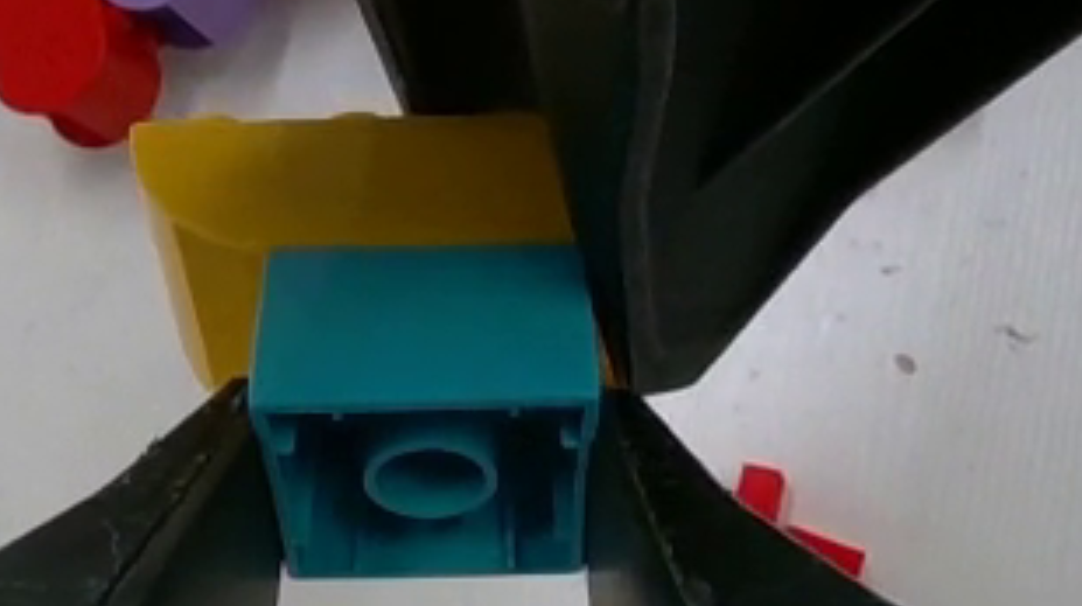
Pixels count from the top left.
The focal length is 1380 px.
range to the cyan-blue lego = 5 inches
